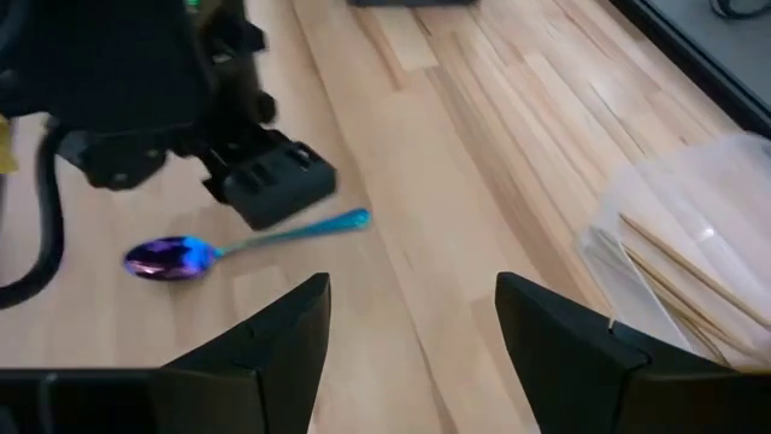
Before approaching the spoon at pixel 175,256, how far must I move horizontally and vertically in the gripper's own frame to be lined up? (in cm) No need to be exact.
Move the gripper 18 centimeters to the left and 8 centimeters down.

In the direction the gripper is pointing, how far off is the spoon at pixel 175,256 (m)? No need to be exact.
About 0.19 meters.

